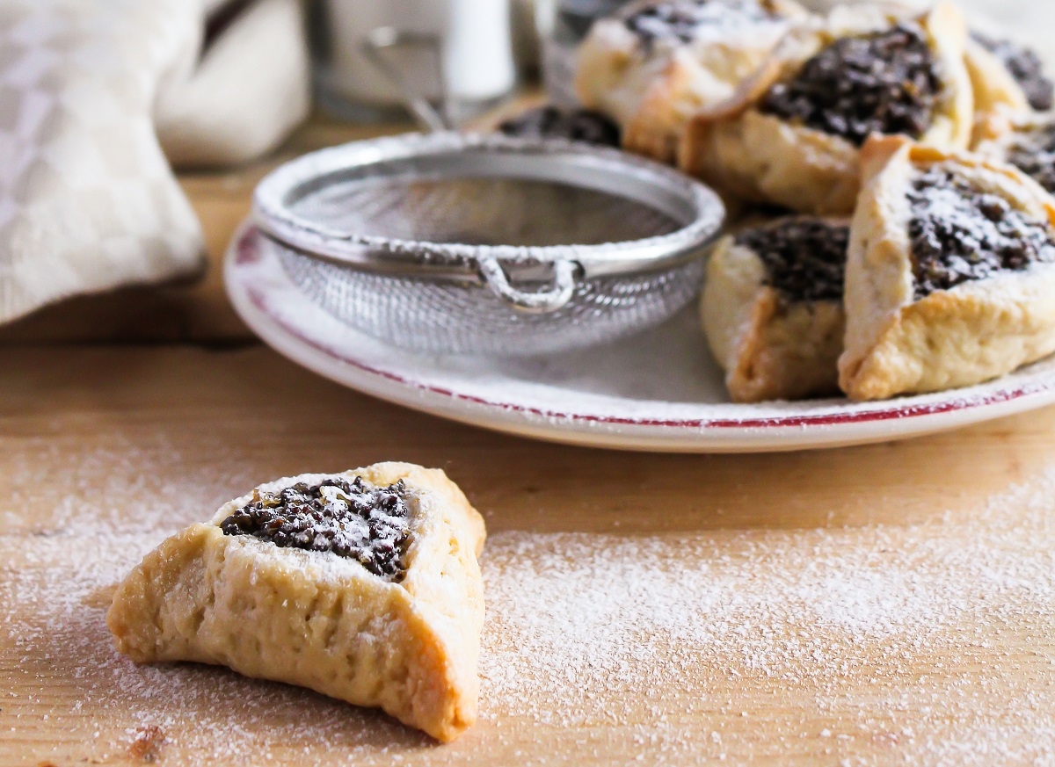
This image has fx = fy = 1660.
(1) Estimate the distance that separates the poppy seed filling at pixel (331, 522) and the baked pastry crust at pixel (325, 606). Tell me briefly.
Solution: approx 16 millimetres
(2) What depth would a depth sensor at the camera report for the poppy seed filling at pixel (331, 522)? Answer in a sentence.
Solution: It's roughly 281 millimetres from the lens.
